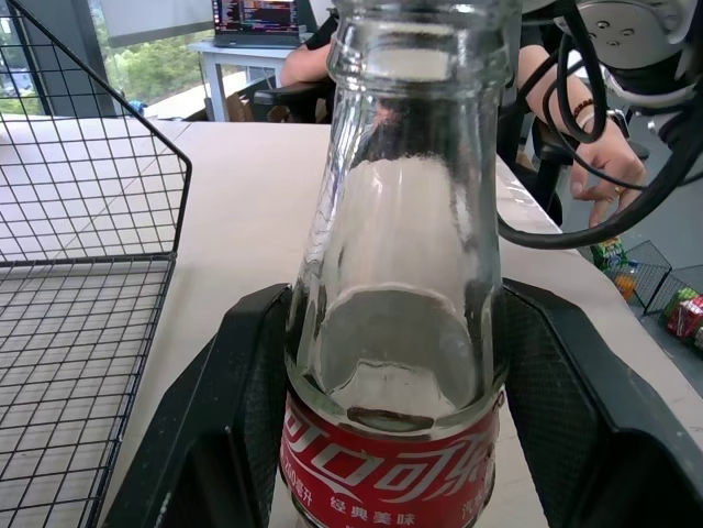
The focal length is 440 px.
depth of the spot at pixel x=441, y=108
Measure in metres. About 0.072 metres
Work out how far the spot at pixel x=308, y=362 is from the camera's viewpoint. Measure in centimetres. About 8.0 centimetres
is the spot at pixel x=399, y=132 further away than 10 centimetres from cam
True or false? False
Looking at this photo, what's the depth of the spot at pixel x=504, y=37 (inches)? About 2.8 inches
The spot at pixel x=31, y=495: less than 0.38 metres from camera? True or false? True
